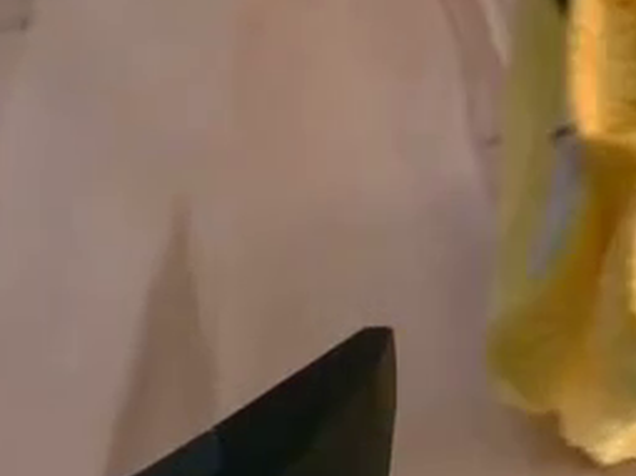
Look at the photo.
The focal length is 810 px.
Which has the larger distance to the camera, the point at x=380, y=447 or the point at x=245, y=275?
The point at x=245, y=275.
For this image, determine the depth of the point at x=16, y=467.
21.6cm.
Looking at this photo, what's the depth of the point at x=253, y=195?
24.9cm.
Depth of the point at x=295, y=310 from the viewer?
21.6cm.
the camera and the point at x=477, y=228 more than 11cm apart? (yes/no)
Yes.
Can you tell how far the point at x=322, y=93 is from the camera?
26.9cm.
Not the pixel distance, the real one: how far is the point at x=295, y=310 from the point at x=322, y=93?
8.5cm.
